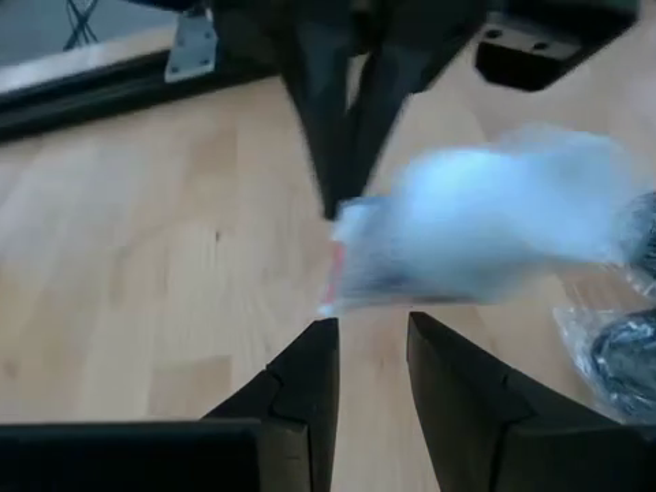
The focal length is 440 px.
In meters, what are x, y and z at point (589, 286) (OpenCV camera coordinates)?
(0.139, 0.021, 0.232)

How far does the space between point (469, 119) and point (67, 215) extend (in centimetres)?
32.9

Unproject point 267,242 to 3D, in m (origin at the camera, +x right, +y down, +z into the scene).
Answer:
(-0.041, -0.002, 0.298)

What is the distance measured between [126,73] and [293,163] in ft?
0.814

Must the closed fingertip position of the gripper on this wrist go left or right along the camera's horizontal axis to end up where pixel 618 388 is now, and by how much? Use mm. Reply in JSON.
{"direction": "right", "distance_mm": 113}

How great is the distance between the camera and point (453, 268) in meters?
0.101

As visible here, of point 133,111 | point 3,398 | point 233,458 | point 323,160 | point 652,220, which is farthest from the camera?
point 133,111

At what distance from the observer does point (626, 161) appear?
0.278 meters

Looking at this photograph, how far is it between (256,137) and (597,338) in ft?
0.932

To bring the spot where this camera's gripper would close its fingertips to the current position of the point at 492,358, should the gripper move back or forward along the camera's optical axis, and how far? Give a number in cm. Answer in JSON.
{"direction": "back", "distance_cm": 3.0}

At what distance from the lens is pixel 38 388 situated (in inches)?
10.38

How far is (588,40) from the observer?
16.0 centimetres

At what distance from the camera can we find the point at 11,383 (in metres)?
0.270

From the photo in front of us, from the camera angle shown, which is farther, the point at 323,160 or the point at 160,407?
the point at 160,407

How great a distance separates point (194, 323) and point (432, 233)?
207 mm

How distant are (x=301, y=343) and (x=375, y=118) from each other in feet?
0.264

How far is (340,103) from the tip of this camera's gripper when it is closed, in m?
0.069

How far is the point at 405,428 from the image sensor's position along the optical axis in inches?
8.20

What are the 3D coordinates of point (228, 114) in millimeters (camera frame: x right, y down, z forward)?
(-90, -119, 402)

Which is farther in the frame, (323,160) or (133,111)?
(133,111)

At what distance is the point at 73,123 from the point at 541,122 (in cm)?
43.1

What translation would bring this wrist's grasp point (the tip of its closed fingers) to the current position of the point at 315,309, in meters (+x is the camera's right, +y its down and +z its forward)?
(-0.018, 0.017, 0.149)

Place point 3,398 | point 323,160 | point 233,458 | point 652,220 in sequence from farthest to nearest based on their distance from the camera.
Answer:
1. point 3,398
2. point 652,220
3. point 323,160
4. point 233,458

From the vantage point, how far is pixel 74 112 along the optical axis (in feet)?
1.442

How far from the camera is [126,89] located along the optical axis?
0.436 metres

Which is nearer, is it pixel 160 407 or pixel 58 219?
pixel 160 407

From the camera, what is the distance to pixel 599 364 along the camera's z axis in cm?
19.7
